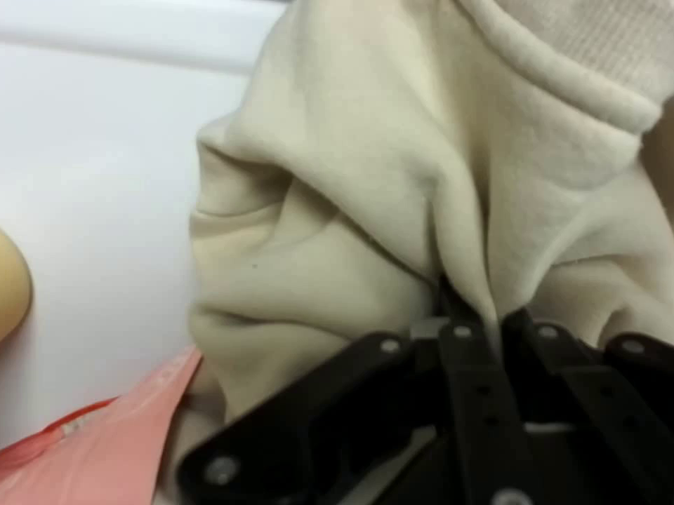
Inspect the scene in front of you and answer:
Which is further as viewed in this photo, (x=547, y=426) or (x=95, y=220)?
(x=95, y=220)

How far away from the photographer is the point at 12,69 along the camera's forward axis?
0.271 m

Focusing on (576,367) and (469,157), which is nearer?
(576,367)

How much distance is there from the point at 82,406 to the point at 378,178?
292mm

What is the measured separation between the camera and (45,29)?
0.263 metres

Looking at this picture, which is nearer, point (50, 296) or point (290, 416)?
point (290, 416)

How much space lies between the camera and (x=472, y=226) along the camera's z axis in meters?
0.136

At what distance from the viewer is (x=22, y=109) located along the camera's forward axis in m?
0.278

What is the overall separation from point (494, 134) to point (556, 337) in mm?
53

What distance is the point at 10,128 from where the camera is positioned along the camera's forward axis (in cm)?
28.1

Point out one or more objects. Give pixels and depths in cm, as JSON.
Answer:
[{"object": "ribbed hem", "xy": [614, 52], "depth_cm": 11.2}]

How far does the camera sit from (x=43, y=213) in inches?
11.72

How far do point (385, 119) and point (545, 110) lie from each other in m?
0.041

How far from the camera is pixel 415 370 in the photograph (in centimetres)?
12.0

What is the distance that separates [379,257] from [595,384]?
73 mm

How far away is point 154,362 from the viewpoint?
33.1 centimetres

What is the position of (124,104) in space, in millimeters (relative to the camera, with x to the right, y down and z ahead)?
(-108, -76, 275)

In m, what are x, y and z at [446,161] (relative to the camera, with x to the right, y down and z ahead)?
(0.029, -0.024, 0.135)
